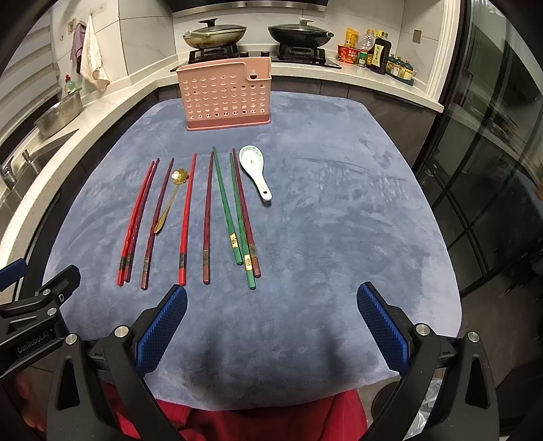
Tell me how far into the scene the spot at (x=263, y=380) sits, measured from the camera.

Approximately 16.3 centimeters.

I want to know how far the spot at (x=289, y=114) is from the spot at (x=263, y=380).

Approximately 51.2 centimeters.

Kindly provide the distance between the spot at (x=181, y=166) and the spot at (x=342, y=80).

Approximately 72.6 centimeters.

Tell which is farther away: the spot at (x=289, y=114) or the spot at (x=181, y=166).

The spot at (x=289, y=114).

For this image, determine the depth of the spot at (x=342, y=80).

Approximately 65.4 centimeters.

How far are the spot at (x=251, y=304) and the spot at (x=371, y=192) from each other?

Approximately 24.7 centimeters.

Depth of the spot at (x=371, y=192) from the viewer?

Approximately 30.8 centimeters.

